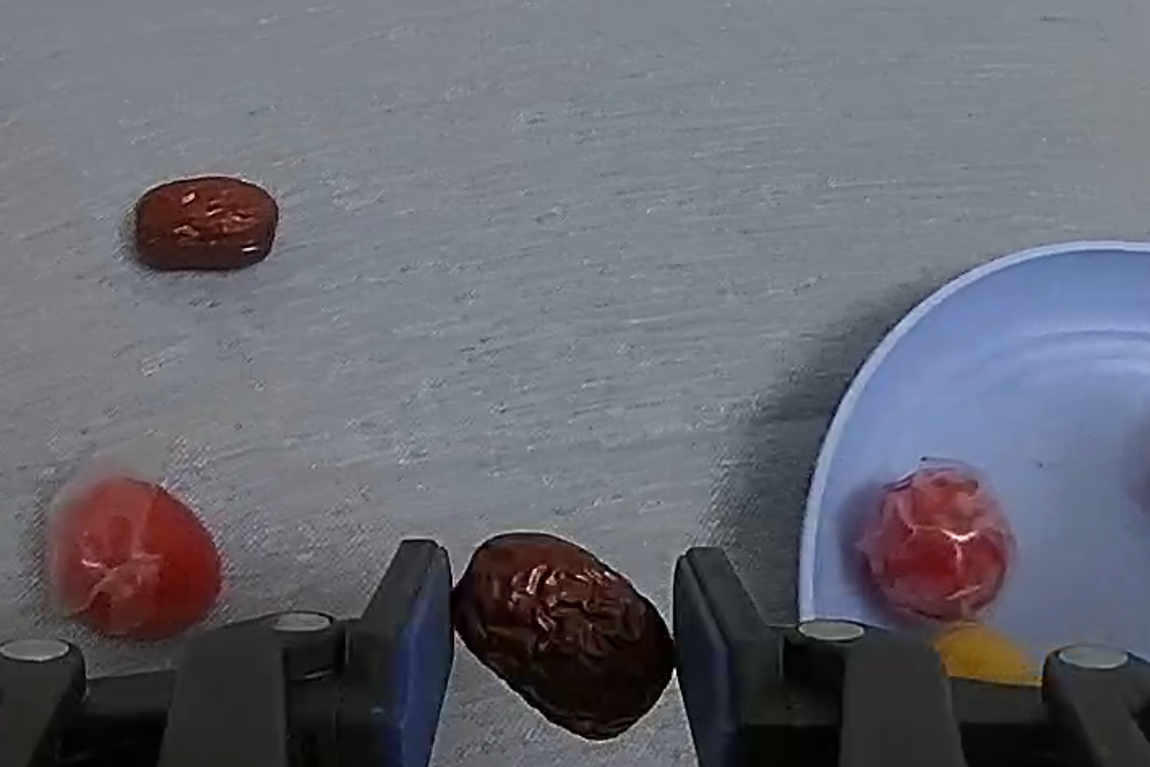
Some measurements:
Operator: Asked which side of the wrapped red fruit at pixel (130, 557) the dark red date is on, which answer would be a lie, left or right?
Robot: left
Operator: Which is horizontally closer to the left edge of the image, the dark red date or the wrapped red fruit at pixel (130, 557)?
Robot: the wrapped red fruit
